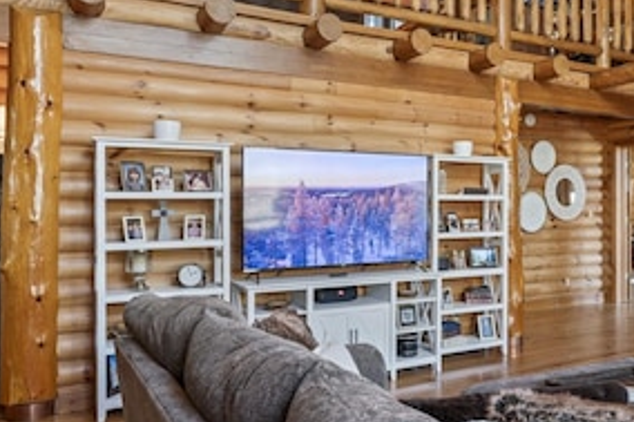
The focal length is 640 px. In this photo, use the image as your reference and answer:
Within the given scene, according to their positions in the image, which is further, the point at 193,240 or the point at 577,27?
the point at 577,27

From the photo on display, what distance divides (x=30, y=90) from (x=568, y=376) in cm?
334

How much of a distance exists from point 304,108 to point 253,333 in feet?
11.0

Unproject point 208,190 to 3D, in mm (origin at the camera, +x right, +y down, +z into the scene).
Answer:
(-655, -126, 4371)

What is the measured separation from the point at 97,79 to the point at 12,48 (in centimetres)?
48

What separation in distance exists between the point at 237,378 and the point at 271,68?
3.53m

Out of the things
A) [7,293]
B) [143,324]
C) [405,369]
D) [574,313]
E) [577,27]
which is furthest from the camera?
[574,313]

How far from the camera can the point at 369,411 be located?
102cm

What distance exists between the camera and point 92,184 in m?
4.35

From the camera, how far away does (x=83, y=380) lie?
427 centimetres

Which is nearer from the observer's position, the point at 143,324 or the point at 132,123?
the point at 143,324

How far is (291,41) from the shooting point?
4690 millimetres

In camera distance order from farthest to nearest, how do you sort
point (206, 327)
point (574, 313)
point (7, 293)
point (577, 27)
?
point (574, 313) > point (577, 27) > point (7, 293) > point (206, 327)

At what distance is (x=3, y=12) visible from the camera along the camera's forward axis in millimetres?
4058

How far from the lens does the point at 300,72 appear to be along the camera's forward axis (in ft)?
15.4

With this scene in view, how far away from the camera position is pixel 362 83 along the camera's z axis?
16.0ft

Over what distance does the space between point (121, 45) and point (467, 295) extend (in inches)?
124

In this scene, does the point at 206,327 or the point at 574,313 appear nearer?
the point at 206,327

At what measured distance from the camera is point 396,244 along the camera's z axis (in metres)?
4.80

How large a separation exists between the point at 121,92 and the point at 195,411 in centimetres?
327

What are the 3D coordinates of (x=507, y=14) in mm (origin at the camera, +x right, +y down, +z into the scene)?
(1647, -1686, 5297)

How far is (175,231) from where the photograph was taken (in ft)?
14.9

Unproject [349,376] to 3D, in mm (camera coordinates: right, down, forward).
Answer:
(68, 314, 1220)
